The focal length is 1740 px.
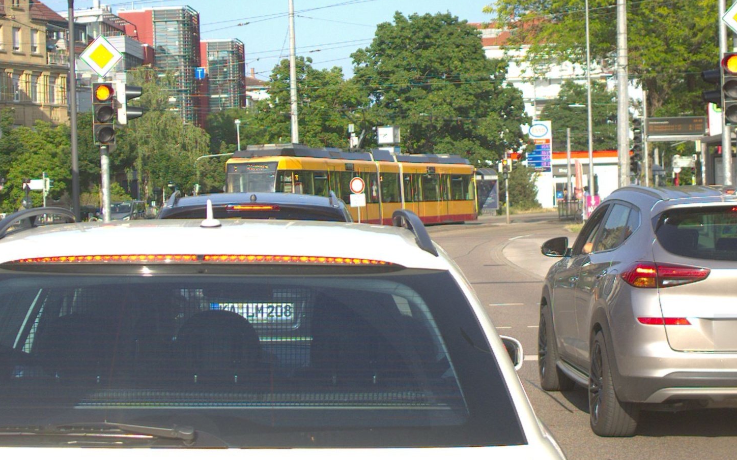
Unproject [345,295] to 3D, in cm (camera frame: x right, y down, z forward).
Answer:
(-5, 14, 373)

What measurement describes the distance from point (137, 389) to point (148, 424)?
86mm

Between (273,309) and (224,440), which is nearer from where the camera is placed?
(224,440)

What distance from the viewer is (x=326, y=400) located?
12.9ft

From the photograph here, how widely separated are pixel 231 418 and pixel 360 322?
0.37 m

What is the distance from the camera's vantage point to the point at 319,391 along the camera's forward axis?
3.60 metres

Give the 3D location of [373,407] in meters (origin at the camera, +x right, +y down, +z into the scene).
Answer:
(0.01, 0.35, 3.44)

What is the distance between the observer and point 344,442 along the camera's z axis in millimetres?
3427

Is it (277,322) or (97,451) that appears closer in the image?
(97,451)

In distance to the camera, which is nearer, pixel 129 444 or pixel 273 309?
pixel 129 444

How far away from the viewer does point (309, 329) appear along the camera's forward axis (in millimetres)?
3537

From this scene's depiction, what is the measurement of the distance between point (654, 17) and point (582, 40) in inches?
115

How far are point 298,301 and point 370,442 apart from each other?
1.20 feet

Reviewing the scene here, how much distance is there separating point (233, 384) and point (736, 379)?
7.48 meters

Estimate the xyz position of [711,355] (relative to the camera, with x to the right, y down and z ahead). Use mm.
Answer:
(2063, 753, 10565)

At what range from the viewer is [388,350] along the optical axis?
3695 mm

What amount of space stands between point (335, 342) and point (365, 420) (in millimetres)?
477

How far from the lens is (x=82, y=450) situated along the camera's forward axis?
3.42 meters

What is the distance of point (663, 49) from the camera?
224ft

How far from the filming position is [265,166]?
6100 cm

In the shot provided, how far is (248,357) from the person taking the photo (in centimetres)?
361
